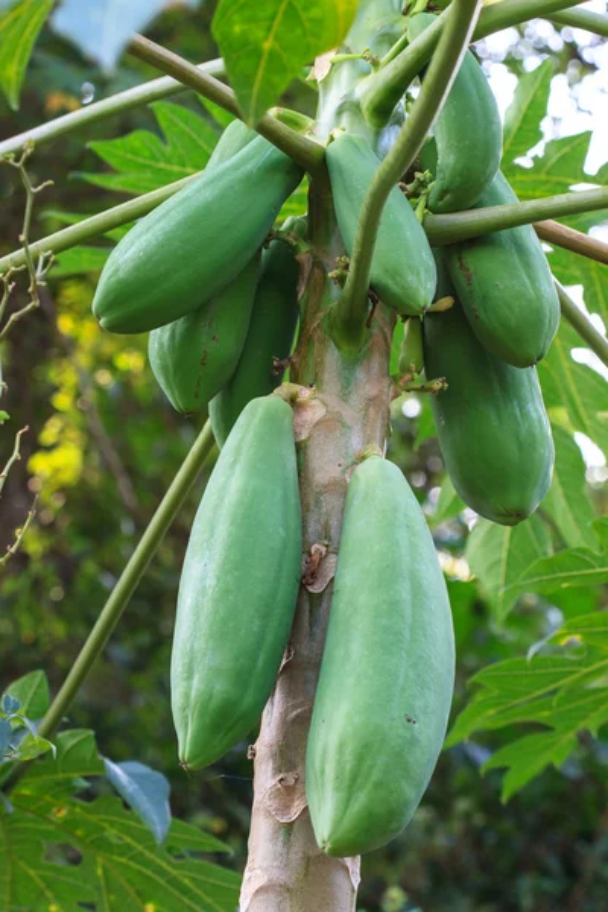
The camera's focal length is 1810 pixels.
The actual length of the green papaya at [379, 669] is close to 0.25 m.
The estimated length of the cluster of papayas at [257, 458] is 0.62 m.
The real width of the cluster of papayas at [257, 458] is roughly 0.28 m.
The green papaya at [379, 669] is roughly 0.09 m across.
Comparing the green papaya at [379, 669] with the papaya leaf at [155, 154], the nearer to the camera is the green papaya.
